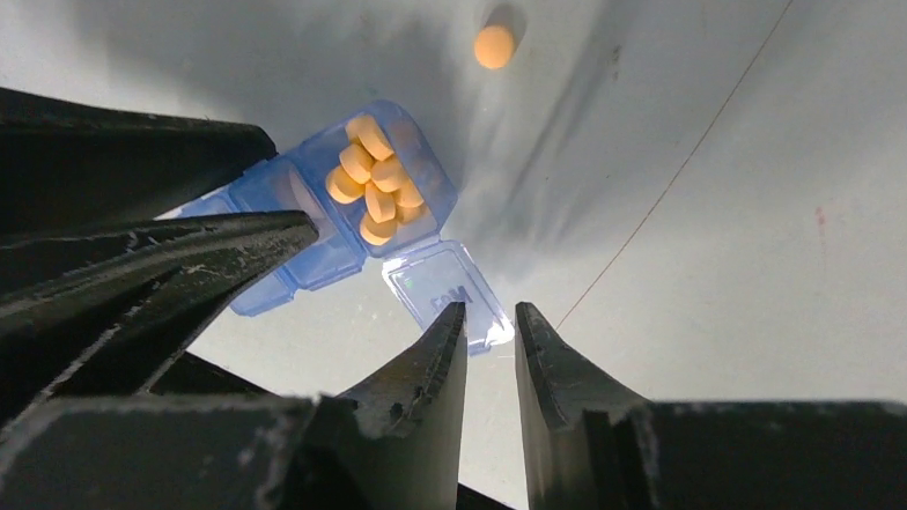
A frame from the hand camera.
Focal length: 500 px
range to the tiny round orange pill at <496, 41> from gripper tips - 0.075 metres
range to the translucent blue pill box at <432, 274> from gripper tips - 0.021 metres
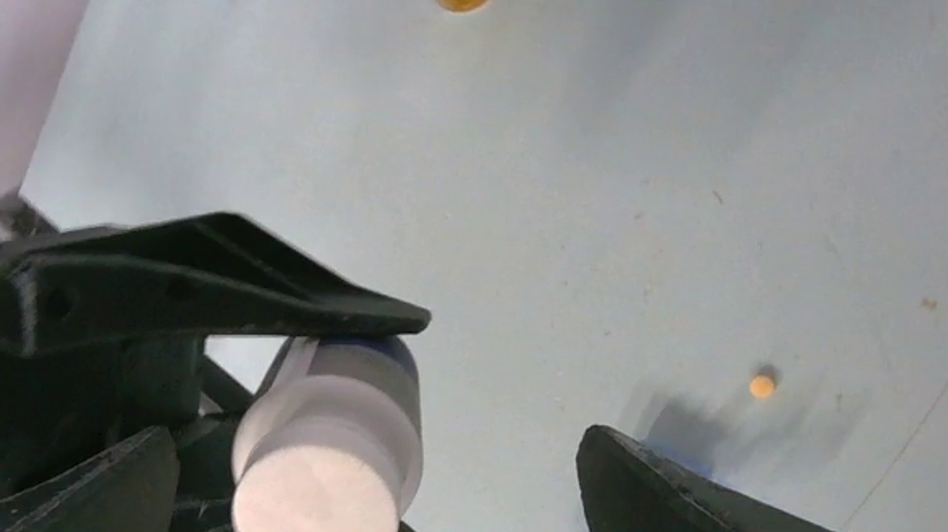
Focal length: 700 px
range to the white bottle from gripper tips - 0.014 metres
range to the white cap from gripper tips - 0.024 metres
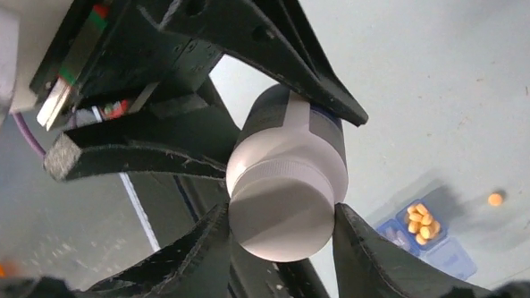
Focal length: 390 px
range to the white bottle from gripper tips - 0.023 metres
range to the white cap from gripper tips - 0.020 metres
